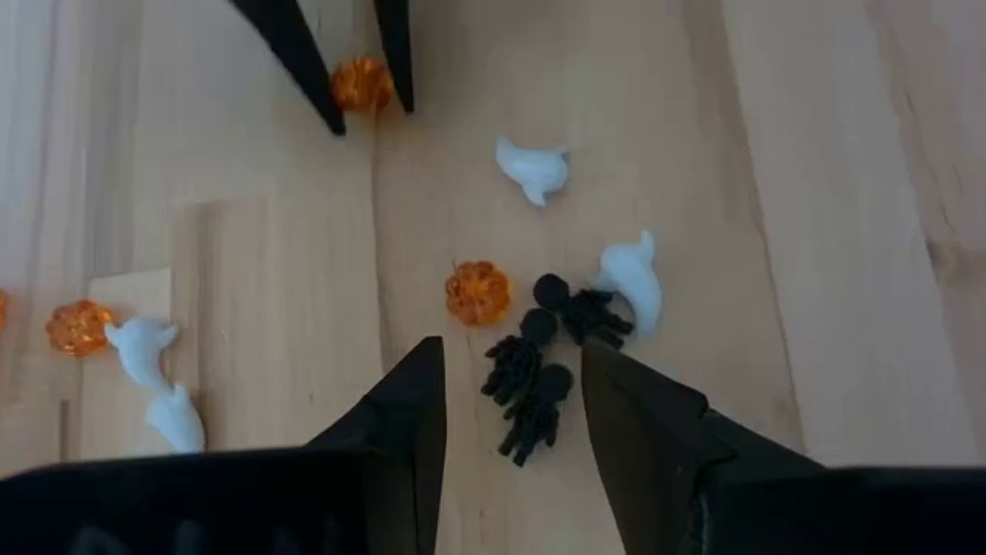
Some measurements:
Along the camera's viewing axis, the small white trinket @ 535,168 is 17.2 cm out.
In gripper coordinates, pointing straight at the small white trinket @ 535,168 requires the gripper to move up.
